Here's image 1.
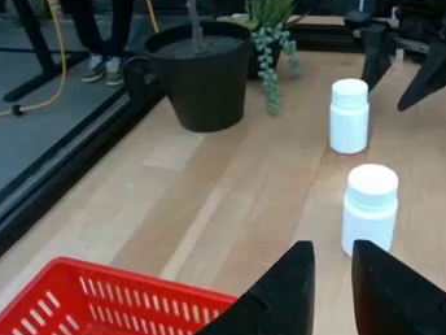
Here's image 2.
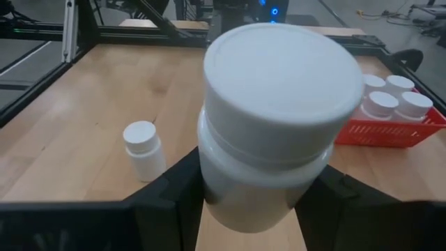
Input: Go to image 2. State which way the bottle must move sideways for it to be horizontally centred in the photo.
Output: Right
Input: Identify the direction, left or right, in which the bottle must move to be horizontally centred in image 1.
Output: Left
